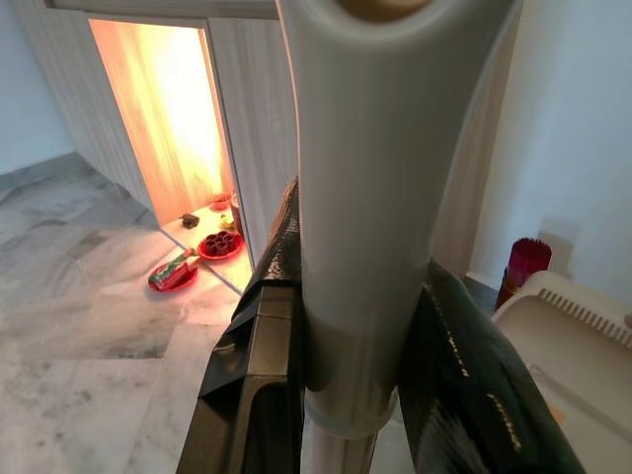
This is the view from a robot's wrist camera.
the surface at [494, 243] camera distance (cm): 101.4
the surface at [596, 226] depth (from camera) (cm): 82.7
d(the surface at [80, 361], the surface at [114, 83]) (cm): 81.8
